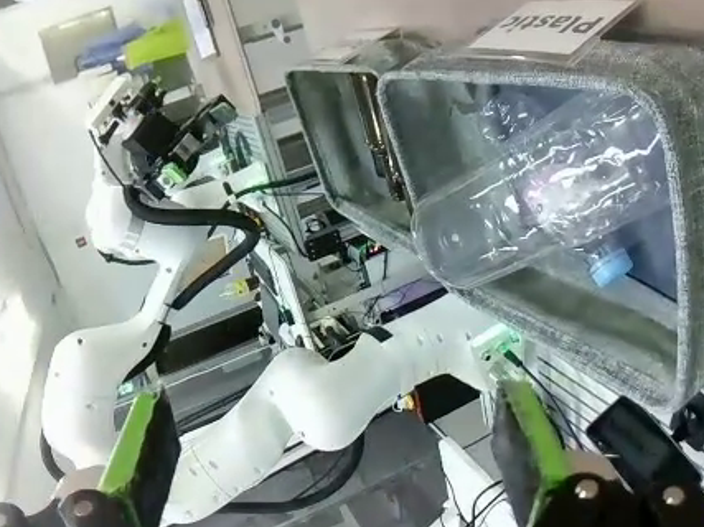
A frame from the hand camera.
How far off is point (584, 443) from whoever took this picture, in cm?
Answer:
about 84.6 centimeters
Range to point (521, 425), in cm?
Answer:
about 12.2 centimeters
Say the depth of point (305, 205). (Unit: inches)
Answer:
about 105.6 inches
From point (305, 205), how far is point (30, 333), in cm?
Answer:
about 291.2 centimeters
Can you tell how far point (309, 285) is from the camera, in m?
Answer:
about 2.442 meters
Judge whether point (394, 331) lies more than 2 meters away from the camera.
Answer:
no
